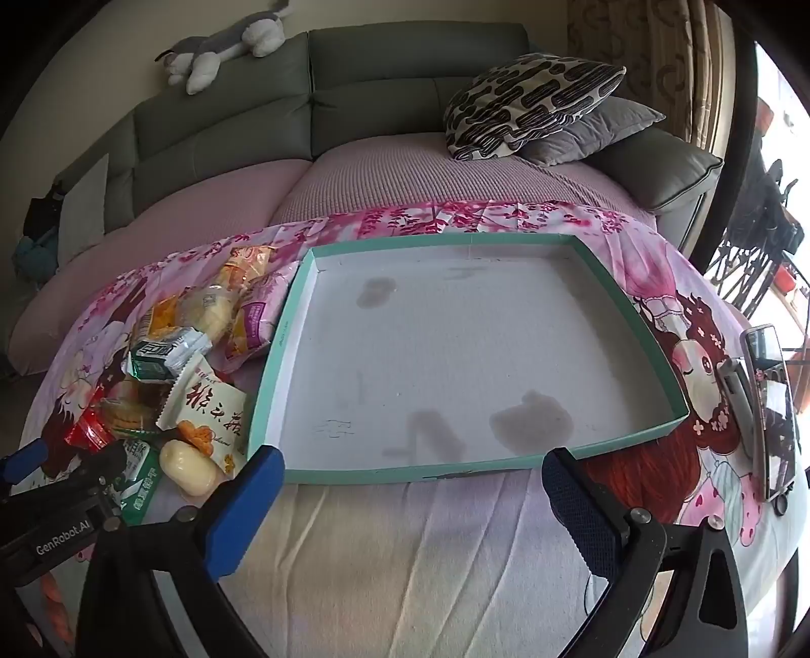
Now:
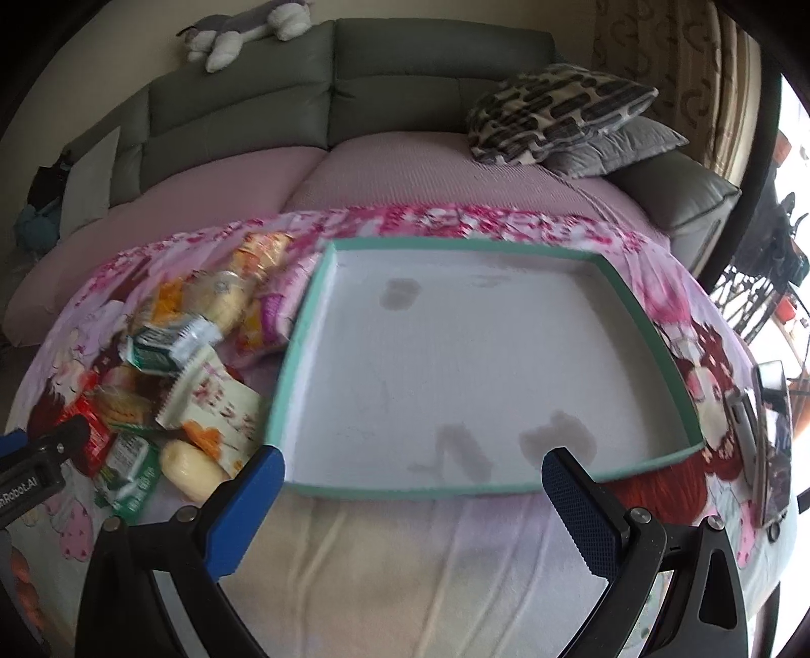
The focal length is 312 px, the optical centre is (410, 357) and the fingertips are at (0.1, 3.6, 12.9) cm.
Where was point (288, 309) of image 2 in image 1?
[269, 314]
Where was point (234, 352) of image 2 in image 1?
[224, 358]
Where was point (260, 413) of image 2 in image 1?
[246, 410]
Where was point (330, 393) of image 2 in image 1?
[311, 388]
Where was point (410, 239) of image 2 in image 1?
[385, 239]
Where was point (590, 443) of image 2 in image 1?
[566, 422]
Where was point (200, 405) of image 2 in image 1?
[193, 407]
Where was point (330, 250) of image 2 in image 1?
[309, 257]
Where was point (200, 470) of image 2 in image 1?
[194, 466]
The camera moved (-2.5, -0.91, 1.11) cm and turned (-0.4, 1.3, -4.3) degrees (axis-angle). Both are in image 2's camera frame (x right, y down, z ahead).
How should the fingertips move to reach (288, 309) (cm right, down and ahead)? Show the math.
Match in image 1: (269, 314)
Lens distortion: too large to triangulate
Depth: about 22.0 cm
Right of the camera: about -9.2 cm
Down from the camera: about -3.6 cm
Offset = (right, down, depth) - fingertips = (-9.2, -3.6, 22.0) - (0.1, 3.6, 12.9) = (-9.3, -7.2, 9.1) cm
Between the fingers? no
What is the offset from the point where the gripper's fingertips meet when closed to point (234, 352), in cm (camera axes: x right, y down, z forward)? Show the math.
Match in image 1: (224, 358)
Lens distortion: too large to triangulate
Depth: about 22.3 cm
Right of the camera: about -14.2 cm
Down from the camera: about -0.4 cm
Offset = (right, down, depth) - fingertips = (-14.2, -0.4, 22.3) - (0.1, 3.6, 12.9) = (-14.3, -4.0, 9.4) cm
Between the fingers? no
